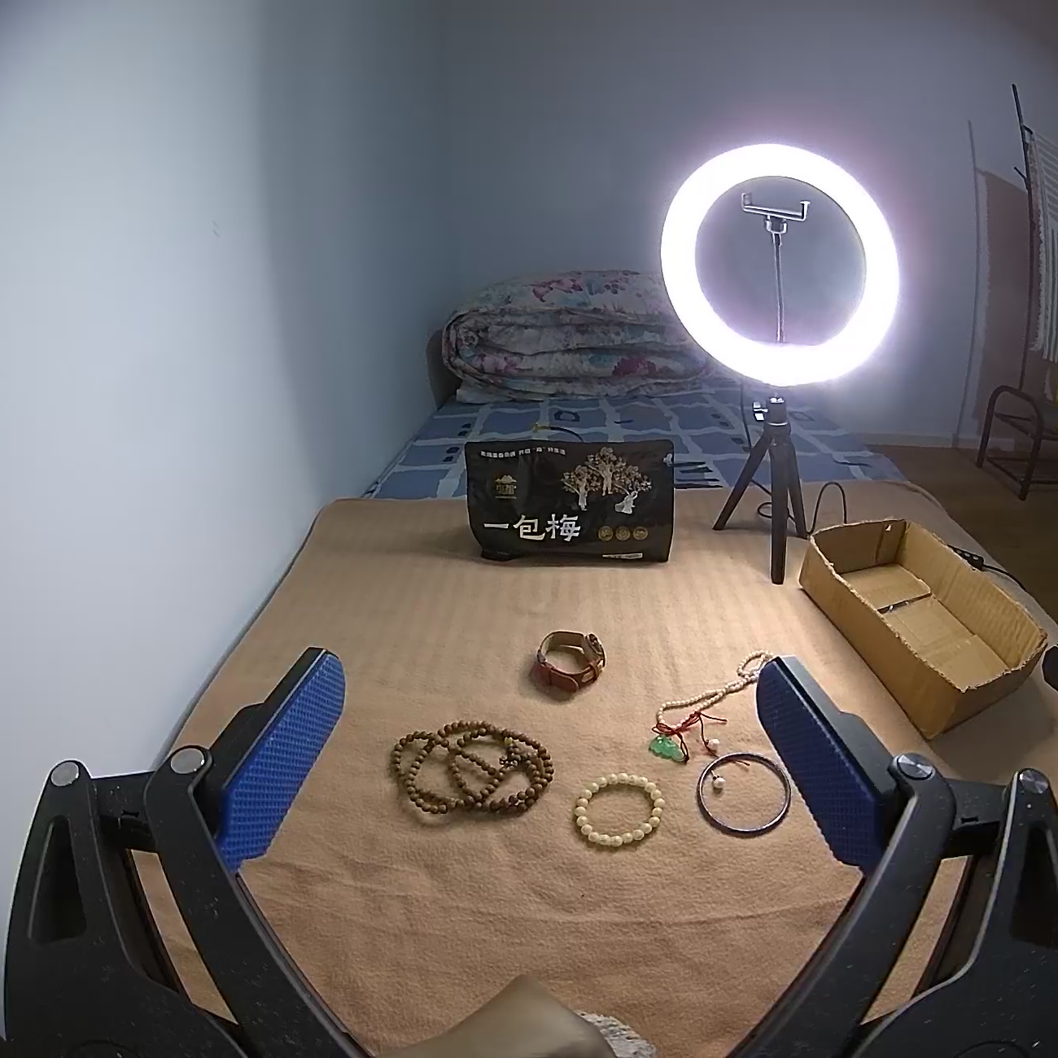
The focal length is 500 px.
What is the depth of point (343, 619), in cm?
49.8
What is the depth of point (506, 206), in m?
1.44
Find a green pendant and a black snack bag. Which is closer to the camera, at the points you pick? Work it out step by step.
Green pendant: at (663, 744), depth ~ 34.6 cm
Black snack bag: at (536, 497), depth ~ 56.6 cm
Comparison: 34.6 < 56.6
Closer to the camera: green pendant
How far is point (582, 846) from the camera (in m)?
0.28
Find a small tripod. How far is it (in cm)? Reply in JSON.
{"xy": [776, 431], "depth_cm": 51.2}
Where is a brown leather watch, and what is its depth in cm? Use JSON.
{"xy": [559, 640], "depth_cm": 45.1}
